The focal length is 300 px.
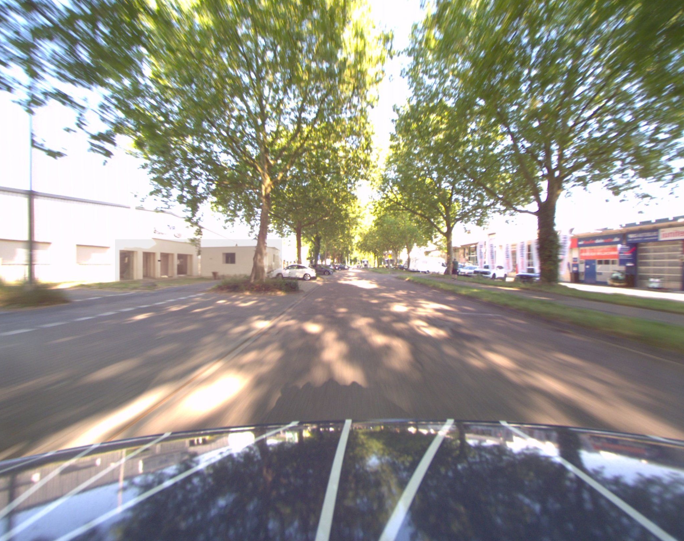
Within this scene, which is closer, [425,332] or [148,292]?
[425,332]

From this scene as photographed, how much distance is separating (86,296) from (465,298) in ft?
54.4

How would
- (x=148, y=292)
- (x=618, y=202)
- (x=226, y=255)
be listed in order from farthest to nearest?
(x=226, y=255)
(x=618, y=202)
(x=148, y=292)

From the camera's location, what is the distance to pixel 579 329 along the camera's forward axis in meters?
7.44

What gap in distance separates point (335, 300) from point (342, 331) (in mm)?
5260

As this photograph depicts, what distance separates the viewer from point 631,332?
7.02 metres

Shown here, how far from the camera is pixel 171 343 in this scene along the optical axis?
6417 mm

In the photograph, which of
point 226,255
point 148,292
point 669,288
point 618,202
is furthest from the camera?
point 226,255

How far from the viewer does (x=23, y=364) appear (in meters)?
4.90

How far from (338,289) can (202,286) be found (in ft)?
26.5

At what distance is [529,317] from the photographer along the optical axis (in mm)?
9351

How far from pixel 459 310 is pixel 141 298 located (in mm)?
13484

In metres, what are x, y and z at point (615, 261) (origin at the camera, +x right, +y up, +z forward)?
(25.37, 0.84, 27.36)

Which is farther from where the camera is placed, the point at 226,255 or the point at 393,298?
the point at 226,255

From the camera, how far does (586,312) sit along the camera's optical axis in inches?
419

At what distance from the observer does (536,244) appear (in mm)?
17077

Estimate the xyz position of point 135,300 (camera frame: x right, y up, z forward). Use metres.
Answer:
(-8.08, -1.19, 11.94)

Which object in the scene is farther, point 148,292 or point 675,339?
point 148,292

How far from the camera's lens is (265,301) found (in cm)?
1312

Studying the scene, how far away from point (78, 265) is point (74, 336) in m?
18.3

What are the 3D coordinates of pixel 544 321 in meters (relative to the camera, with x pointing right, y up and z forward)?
(5.86, -1.48, 8.59)

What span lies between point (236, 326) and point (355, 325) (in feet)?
11.3

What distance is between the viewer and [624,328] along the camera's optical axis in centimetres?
776
